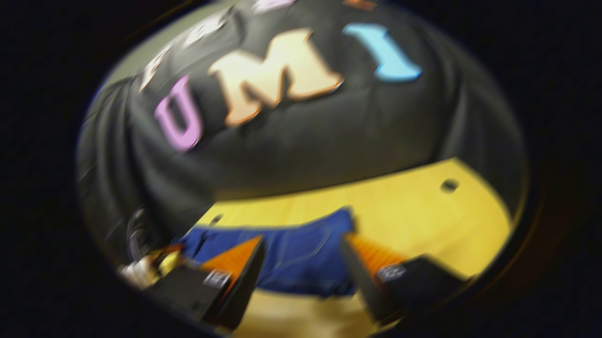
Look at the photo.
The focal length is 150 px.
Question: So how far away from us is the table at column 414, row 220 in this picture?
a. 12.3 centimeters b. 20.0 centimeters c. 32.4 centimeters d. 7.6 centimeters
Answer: c

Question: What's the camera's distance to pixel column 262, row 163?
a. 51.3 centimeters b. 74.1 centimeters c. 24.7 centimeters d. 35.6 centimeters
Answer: a

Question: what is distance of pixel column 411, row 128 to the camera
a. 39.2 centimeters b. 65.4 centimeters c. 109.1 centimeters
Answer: a

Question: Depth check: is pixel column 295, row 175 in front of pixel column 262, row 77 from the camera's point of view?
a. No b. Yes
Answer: a

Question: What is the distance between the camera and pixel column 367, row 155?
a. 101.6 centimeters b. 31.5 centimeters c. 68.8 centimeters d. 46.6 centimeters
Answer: d

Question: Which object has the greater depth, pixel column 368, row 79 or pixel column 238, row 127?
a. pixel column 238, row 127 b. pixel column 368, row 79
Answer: a

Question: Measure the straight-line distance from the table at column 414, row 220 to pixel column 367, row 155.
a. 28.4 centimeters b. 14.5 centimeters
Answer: a

